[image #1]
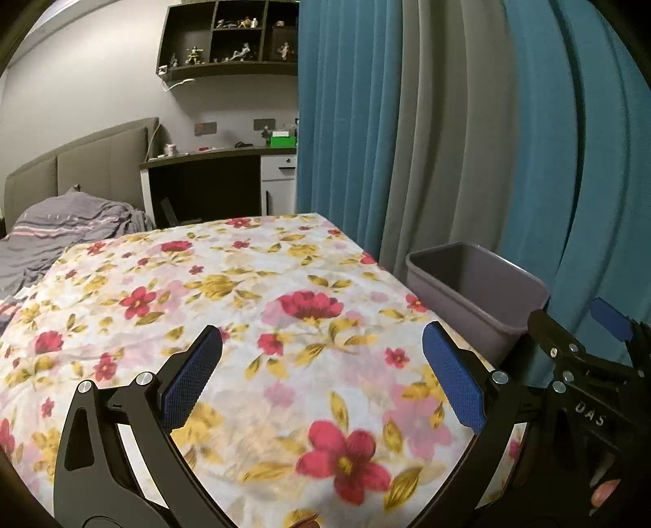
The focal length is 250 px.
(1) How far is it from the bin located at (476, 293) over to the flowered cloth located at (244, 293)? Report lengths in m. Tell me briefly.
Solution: ~0.480 metres
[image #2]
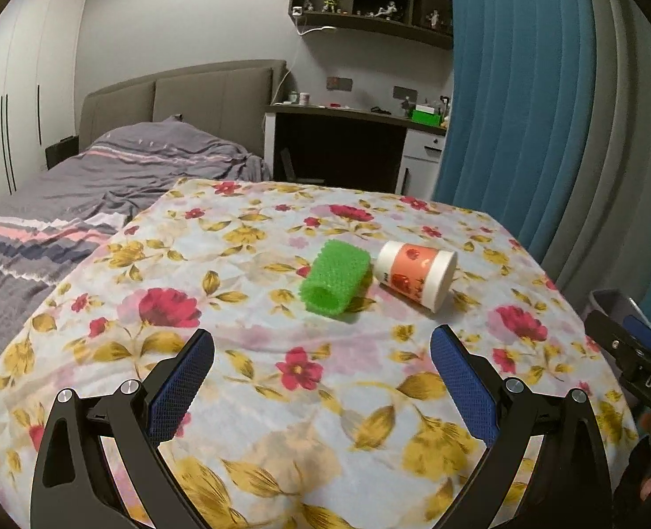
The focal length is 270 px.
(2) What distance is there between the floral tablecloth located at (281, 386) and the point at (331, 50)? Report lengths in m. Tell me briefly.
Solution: 1.955 metres
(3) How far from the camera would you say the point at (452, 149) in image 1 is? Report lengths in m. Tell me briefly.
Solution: About 0.457 metres from the camera.
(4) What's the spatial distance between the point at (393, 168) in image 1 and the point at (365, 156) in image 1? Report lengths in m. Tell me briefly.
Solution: roughly 0.170 metres
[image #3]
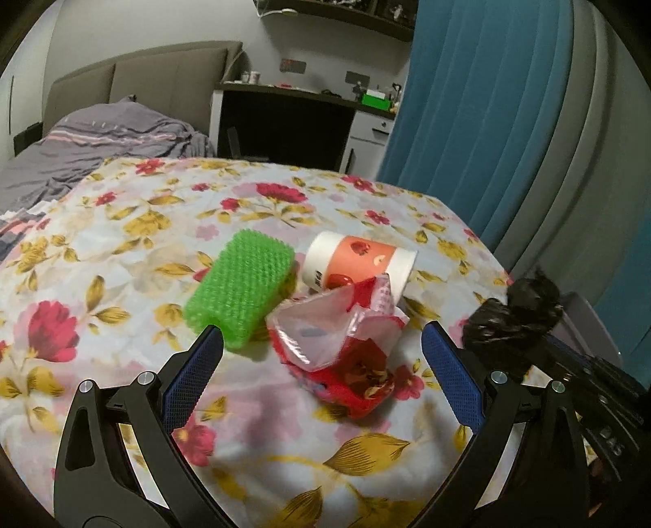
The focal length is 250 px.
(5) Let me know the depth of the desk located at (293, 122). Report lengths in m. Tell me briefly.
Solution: The camera is 1.275 metres from the desk located at (293, 122).
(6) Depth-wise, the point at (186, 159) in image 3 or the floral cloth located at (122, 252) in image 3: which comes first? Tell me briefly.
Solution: It looks like the floral cloth located at (122, 252) in image 3 is nearer.
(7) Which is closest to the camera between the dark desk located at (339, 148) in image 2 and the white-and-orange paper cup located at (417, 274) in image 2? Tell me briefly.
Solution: It's the white-and-orange paper cup.
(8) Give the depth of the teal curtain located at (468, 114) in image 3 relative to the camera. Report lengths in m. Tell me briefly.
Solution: Around 0.612 metres.
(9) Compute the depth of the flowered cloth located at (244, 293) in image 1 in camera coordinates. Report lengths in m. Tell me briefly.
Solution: Somewhere near 0.354 metres.
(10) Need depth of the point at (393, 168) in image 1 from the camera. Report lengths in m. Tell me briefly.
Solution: Maybe 0.588 metres.
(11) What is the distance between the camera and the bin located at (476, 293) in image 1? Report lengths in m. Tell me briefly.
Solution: 0.477 metres from the camera.
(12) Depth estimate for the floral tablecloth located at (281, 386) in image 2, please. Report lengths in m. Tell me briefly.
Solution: The camera is 0.203 metres from the floral tablecloth located at (281, 386) in image 2.
